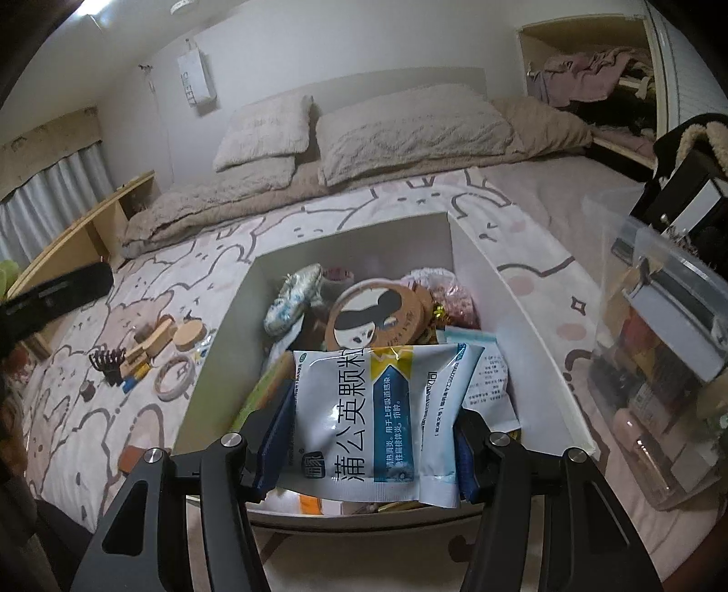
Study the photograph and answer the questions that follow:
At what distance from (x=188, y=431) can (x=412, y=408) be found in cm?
17.4

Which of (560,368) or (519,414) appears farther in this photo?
(560,368)

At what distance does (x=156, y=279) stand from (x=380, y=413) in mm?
881

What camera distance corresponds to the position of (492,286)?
22.7 centimetres

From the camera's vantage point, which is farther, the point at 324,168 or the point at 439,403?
the point at 324,168

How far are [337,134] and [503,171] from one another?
0.557 metres

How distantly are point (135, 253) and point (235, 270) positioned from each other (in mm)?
740

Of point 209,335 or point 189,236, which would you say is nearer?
point 209,335

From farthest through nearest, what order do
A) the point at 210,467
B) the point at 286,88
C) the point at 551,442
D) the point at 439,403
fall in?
the point at 286,88, the point at 551,442, the point at 439,403, the point at 210,467

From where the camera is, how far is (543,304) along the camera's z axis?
0.320 m

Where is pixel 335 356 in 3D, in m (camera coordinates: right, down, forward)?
(-0.012, 0.017, 0.110)

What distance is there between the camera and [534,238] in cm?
41.6

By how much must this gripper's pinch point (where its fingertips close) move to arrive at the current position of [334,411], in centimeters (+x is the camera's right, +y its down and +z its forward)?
(-1.3, 0.0, -2.9)

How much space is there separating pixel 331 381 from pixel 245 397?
197 millimetres

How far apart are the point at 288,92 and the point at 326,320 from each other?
3.844 feet

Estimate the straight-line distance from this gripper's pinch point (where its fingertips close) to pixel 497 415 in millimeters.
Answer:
121

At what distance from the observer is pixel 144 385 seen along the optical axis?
0.371 metres

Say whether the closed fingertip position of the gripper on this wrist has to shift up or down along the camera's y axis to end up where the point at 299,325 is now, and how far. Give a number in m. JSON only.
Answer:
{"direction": "up", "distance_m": 0.026}

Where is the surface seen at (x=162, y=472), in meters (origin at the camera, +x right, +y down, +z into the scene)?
(-0.057, 0.044, 0.053)

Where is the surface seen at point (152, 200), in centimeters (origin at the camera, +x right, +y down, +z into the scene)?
(-116.9, -62.0, 111.4)

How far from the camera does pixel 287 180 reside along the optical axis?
0.817 meters

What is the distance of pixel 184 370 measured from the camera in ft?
1.234

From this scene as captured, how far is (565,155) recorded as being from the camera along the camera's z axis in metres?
0.704

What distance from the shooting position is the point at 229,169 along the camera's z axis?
873mm

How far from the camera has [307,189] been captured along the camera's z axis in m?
0.814

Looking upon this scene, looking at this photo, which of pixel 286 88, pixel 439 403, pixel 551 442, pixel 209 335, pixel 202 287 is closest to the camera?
pixel 439 403

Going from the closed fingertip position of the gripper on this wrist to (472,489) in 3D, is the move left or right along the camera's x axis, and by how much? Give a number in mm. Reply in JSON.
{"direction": "right", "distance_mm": 29}
